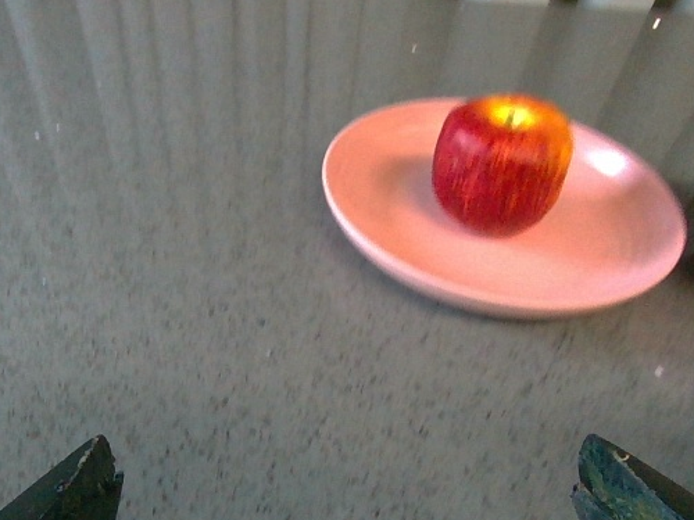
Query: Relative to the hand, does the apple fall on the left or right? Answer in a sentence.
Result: The answer is right.
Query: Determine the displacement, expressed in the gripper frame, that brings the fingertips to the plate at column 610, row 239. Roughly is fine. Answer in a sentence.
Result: Move the gripper 171 millimeters right, 41 millimeters down and 212 millimeters forward.
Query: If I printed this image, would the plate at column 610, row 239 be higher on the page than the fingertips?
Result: Yes.
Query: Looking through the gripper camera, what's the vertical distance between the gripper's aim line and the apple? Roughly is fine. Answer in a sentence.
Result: Nudge it 6 millimeters up.
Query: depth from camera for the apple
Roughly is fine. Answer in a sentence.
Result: The camera is 269 millimeters from the apple.
